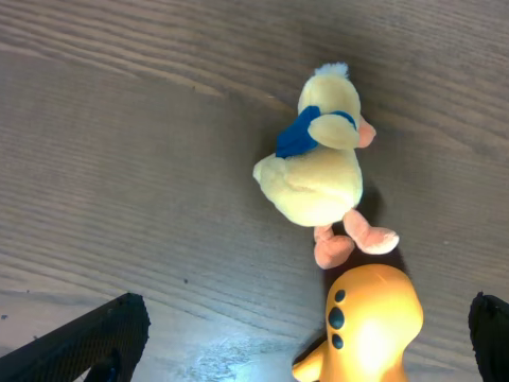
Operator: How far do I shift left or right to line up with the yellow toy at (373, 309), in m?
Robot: 0.044 meters to the right
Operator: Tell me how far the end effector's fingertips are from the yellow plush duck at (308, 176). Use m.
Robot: 0.136 meters
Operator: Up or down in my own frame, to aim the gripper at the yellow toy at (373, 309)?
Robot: down
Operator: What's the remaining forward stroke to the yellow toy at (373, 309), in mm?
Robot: 93 millimeters
